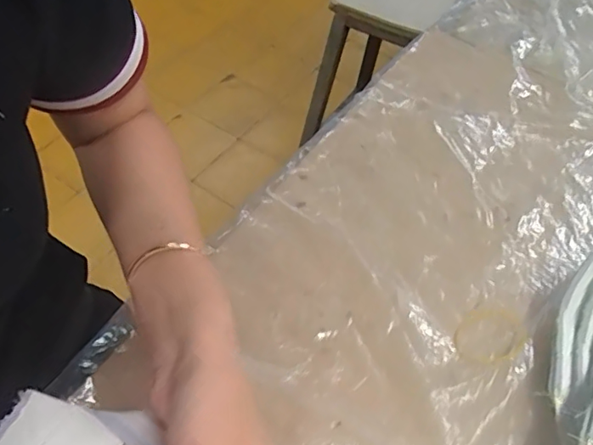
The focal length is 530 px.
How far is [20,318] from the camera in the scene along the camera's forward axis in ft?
1.024

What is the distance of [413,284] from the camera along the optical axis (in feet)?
1.279

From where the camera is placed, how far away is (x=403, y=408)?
33.2 cm

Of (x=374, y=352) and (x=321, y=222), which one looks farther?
(x=321, y=222)

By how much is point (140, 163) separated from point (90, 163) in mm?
47

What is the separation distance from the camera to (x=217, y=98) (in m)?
1.593

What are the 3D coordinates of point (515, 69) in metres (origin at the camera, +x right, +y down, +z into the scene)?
(0.219, -0.153, 0.533)

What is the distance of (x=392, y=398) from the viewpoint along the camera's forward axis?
336 mm

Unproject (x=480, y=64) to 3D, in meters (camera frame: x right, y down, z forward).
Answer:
(0.187, -0.160, 0.541)

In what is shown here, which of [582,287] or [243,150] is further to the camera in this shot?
[243,150]

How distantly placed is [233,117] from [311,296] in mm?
1224

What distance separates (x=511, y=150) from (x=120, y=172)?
0.332 metres

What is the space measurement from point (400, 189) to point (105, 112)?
0.238 m

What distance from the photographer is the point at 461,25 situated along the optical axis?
0.575 meters

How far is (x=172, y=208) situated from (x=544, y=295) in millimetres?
273

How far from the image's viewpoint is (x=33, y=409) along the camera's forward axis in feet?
0.881

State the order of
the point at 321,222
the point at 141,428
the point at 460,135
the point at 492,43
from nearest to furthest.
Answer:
the point at 141,428 < the point at 321,222 < the point at 460,135 < the point at 492,43

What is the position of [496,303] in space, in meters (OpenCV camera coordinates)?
(0.144, 0.058, 0.384)

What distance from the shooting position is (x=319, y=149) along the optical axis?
1.544 feet

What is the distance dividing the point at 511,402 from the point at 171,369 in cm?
21.5

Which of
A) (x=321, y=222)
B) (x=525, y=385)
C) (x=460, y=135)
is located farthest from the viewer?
(x=460, y=135)

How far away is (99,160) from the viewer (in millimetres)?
357

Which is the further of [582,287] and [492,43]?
[492,43]
